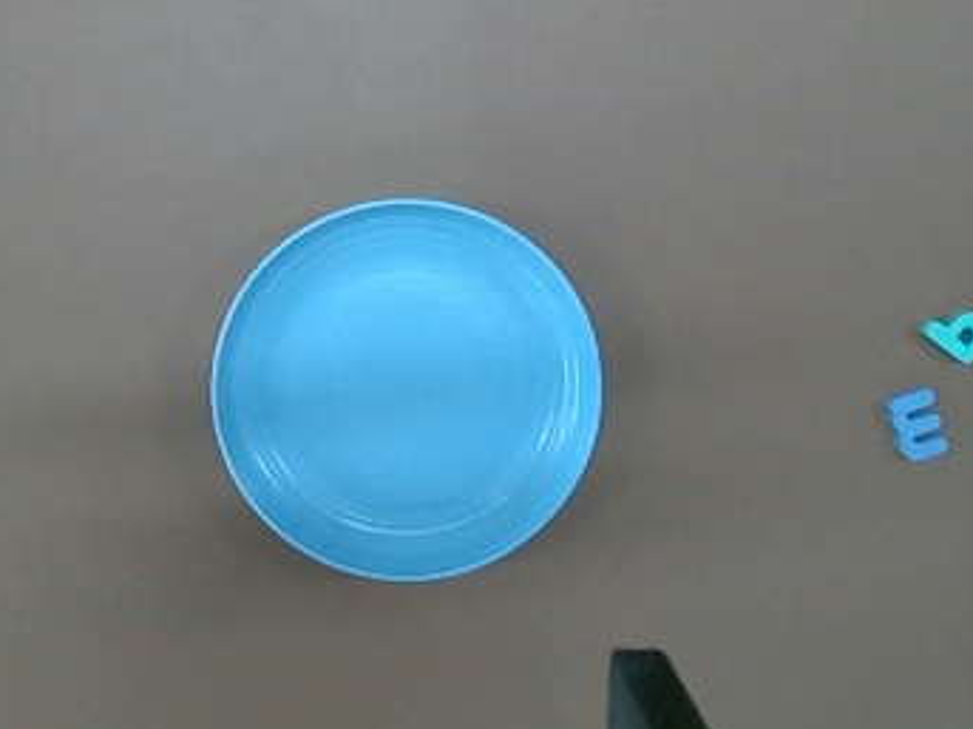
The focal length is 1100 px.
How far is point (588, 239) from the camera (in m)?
0.576
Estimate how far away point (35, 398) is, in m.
0.584
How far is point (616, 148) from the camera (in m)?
0.572
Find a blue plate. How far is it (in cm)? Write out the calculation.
Position in the image: (409, 358)
Edge pixels: (214, 390), (599, 390)
Size in pixels = 599 − 214 = 385 px
Actual size ≈ 19.7 cm
Distance from the camera = focal length × actual size ÷ size in pixels = 1100 × 19.7 ÷ 385 = 56.3 cm
